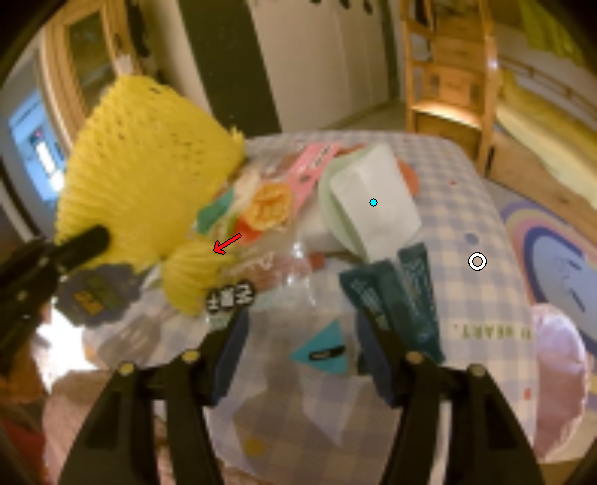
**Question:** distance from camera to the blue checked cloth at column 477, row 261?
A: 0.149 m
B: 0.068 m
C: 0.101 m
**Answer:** A

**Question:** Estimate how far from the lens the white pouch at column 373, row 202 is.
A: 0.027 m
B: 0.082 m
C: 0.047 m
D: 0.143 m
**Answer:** D

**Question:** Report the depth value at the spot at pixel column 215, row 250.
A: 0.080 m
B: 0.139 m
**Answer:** B

